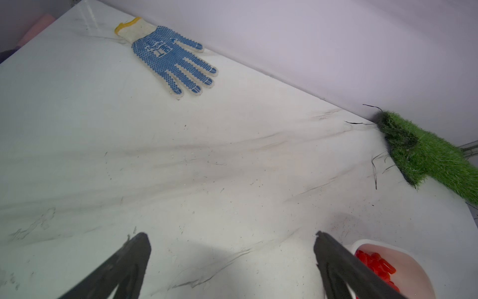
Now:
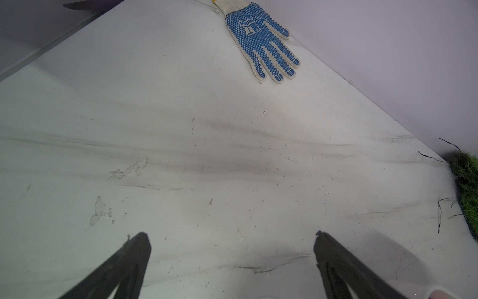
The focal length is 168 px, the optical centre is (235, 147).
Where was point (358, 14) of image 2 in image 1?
[255, 17]
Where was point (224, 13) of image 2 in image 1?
[130, 42]
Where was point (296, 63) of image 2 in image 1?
[214, 71]
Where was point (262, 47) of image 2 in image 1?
[175, 65]
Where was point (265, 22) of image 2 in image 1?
[176, 41]
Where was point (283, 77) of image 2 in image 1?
[201, 88]
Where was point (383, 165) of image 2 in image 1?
[315, 142]
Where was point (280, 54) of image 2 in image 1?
[195, 67]
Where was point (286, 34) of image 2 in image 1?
[200, 47]
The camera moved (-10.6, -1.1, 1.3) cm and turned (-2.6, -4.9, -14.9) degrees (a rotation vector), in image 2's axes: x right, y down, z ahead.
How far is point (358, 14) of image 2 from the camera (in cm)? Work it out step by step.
Match in image 1: (255, 17)
Lens distortion: small, but non-square pixels can throw off triangulation
Estimated depth ≈ 34.5 cm
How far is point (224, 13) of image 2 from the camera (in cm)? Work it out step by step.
Match in image 1: (130, 42)
Lens distortion: small, but non-square pixels can throw off triangulation
Estimated depth ≈ 34.4 cm
